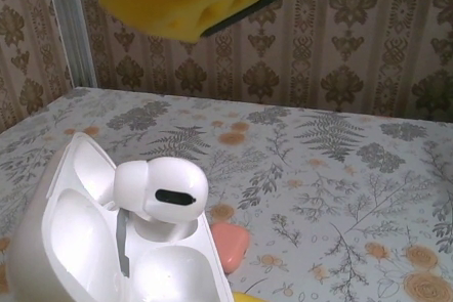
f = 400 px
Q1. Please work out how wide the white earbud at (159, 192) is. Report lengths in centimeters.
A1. 1.4 centimeters

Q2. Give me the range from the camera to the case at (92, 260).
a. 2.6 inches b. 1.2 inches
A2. a

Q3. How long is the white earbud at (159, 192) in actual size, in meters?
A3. 0.020 meters

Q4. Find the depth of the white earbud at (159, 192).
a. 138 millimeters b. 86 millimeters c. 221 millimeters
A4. b

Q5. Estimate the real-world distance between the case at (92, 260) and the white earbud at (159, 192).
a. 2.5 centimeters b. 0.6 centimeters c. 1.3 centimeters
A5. a

